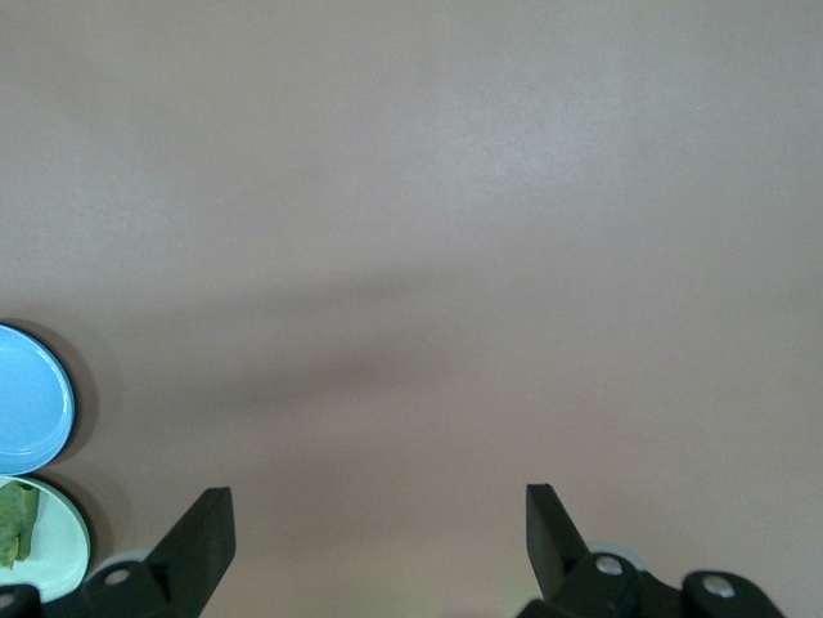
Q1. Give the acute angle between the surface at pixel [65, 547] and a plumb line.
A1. 81 deg

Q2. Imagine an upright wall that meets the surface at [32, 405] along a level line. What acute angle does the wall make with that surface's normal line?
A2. 3 deg

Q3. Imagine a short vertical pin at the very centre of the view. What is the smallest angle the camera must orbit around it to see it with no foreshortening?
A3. 79 deg

